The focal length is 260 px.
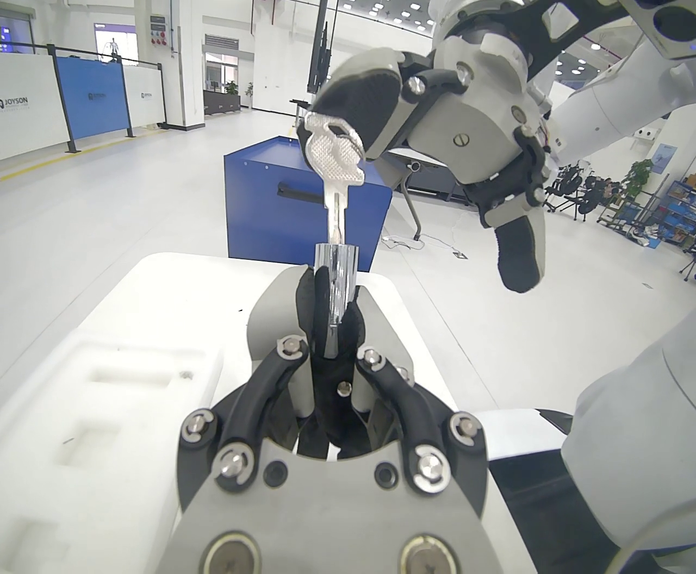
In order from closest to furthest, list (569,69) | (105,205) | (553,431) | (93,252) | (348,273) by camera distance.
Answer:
(348,273) < (553,431) < (93,252) < (105,205) < (569,69)

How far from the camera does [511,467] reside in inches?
23.66

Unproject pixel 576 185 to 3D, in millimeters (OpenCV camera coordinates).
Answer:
(4776, -2100, 4803)

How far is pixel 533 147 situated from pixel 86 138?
5550 millimetres

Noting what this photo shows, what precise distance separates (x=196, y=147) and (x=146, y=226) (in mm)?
3014

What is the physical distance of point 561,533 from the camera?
494 millimetres

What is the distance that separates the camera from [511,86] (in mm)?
136

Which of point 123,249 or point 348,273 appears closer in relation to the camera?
point 348,273

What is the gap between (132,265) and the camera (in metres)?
1.493

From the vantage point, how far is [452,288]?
2.019 m

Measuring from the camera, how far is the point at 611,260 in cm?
353.3

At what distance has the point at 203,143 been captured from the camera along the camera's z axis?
14.637 ft

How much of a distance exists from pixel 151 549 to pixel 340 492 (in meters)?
0.259

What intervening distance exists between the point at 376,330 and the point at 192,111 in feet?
22.152

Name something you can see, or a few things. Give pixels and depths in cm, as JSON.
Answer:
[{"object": "key", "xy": [332, 162], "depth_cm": 12.4}, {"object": "lock", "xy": [339, 278], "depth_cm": 11.4}, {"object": "keyhole", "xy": [336, 247], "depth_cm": 11.6}]

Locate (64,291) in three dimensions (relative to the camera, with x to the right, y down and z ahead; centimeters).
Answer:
(-135.5, -0.2, 123.0)

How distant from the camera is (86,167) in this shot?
268.4 centimetres

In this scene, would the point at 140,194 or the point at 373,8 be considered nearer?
the point at 140,194
